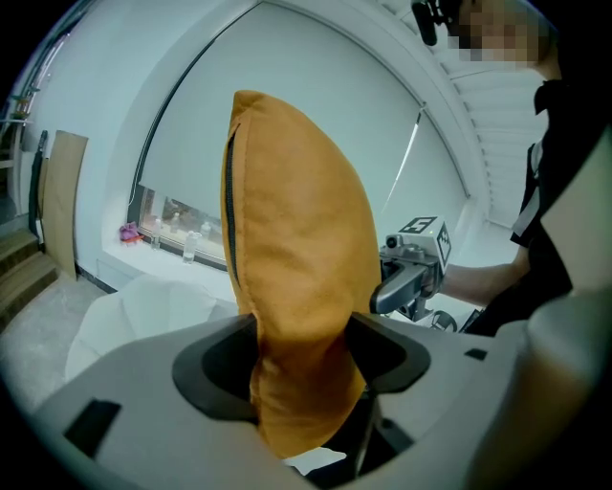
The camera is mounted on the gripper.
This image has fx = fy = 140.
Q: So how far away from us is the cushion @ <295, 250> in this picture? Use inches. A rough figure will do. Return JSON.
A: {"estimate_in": 3}
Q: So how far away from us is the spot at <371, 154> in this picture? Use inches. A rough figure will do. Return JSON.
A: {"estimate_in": 36}
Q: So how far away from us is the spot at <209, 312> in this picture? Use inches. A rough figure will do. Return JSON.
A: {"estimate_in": 25}
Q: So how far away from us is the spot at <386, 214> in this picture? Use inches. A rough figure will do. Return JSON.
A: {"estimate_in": 44}
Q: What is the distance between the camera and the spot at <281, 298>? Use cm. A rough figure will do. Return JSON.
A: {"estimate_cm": 6}
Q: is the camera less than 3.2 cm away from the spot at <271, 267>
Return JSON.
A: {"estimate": false}
